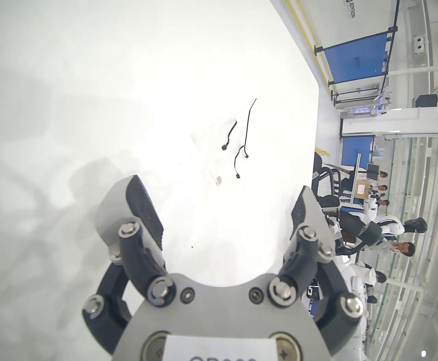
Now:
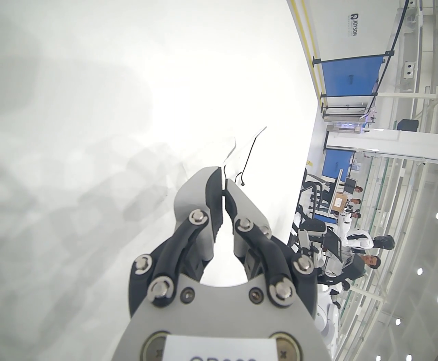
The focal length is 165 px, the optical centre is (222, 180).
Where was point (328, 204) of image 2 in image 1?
[350, 192]
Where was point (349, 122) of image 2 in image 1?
[363, 106]
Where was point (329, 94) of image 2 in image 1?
[337, 80]
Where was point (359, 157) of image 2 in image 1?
[380, 141]
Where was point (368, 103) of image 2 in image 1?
[379, 83]
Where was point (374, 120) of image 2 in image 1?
[390, 101]
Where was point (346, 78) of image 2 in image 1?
[353, 62]
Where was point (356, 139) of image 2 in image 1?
[373, 122]
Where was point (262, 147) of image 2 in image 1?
[262, 124]
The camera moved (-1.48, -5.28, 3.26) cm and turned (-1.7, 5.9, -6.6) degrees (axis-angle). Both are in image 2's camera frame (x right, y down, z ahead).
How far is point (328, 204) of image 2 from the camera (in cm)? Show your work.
Match in image 1: (350, 192)
Lens distortion: small
Corrected for the turn = (350, 192) rotated by (1.7, -5.9, 6.6) degrees = (323, 199)
Parallax in x = 323 − 328 = -5 px, too small to triangulate
Depth by eye ≈ 214.5 cm
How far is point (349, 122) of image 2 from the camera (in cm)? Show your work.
Match in image 1: (363, 106)
Lens distortion: too large to triangulate
Depth by eye ≈ 410.3 cm
